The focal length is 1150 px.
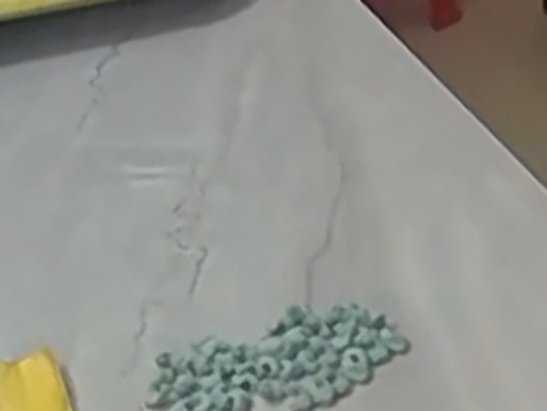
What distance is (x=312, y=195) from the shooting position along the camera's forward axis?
351 mm

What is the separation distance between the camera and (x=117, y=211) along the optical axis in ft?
1.149

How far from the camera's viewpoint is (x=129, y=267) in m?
0.327

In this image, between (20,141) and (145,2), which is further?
(145,2)

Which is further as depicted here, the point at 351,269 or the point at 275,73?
the point at 275,73

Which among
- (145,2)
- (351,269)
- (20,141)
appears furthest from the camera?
(145,2)

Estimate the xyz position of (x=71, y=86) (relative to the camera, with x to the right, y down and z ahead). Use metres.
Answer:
(-0.074, -0.043, 0.415)

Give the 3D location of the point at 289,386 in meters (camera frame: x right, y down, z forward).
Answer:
(0.004, 0.045, 0.283)

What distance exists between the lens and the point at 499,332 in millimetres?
296

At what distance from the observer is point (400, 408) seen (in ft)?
0.911

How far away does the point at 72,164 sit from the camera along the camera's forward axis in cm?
37.4

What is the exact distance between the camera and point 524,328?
0.296 meters

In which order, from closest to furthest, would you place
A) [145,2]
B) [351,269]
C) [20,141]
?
[351,269] < [20,141] < [145,2]

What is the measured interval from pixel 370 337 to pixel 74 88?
172 millimetres

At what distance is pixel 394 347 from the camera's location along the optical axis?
29.3 cm

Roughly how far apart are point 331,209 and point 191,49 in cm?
11.7

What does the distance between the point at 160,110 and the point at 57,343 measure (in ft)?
0.399

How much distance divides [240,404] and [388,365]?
0.039 metres

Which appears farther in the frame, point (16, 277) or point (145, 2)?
point (145, 2)

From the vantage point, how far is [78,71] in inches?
16.66

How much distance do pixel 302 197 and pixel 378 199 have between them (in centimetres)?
2.3

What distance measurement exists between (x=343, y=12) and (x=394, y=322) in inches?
6.77

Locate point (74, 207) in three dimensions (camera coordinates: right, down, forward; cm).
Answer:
(-6.1, 0.1, 35.0)
